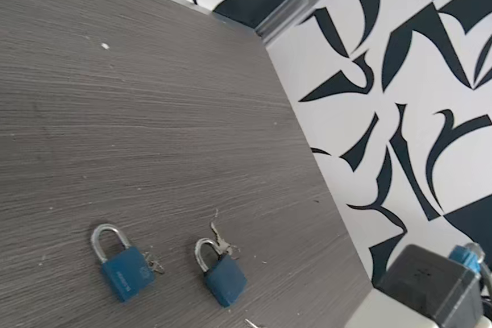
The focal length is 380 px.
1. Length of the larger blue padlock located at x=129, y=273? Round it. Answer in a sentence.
The object referred to as the larger blue padlock located at x=129, y=273 is roughly 6 cm long.
